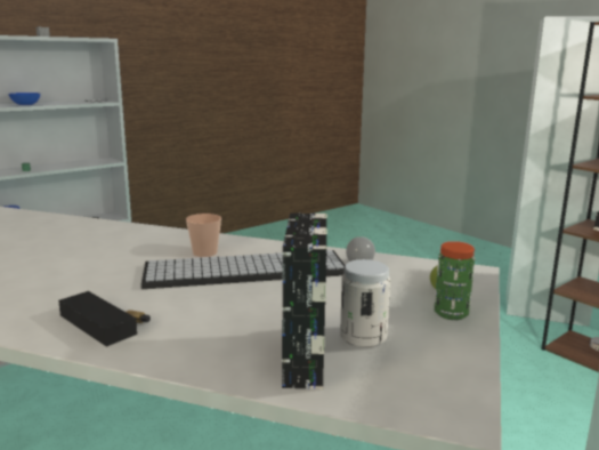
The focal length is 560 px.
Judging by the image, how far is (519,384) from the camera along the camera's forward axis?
2.240m

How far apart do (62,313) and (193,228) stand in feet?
1.190

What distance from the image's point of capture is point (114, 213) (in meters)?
2.624

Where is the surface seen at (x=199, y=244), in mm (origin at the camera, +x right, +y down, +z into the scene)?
(-233, 47, 1298)

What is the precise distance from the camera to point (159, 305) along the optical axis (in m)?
1.063

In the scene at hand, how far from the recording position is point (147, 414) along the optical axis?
2045 mm

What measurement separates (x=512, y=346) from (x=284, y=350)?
2.035 meters

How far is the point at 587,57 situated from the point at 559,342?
4.122 feet

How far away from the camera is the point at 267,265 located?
1219mm

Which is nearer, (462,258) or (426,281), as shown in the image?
(462,258)

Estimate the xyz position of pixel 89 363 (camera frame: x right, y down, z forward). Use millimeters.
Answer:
(-323, 213, 867)

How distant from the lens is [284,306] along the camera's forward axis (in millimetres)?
769

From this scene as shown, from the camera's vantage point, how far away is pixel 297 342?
2.572ft

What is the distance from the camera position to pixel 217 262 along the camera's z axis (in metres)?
1.235

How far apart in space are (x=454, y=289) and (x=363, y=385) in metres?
0.280

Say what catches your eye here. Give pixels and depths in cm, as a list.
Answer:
- block (98,318): 94.1 cm
- cup (204,233): 128.6 cm
- box (304,300): 76.5 cm
- jar (364,303): 89.0 cm
